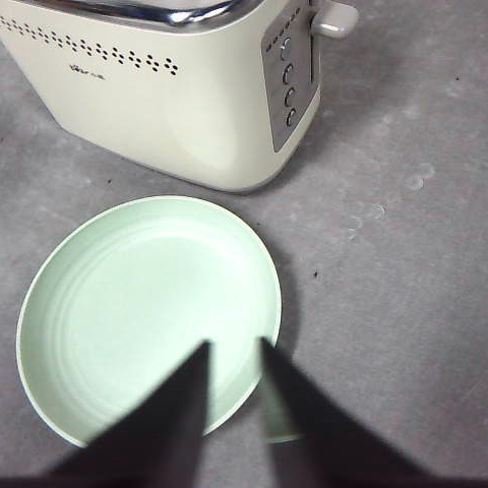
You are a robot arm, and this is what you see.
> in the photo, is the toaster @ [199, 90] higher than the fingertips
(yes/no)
Yes.
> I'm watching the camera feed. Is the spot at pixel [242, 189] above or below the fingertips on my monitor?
Above.
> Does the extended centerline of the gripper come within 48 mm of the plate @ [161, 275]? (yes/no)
No.
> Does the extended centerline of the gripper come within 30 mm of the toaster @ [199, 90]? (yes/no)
No.
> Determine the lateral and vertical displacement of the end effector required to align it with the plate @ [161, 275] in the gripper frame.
Left 60 mm and down 89 mm.
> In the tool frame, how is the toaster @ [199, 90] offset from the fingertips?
Left 22 mm, up 56 mm and forward 207 mm.
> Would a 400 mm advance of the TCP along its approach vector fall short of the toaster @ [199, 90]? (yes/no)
No.
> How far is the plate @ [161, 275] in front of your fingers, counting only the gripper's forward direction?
238 mm.
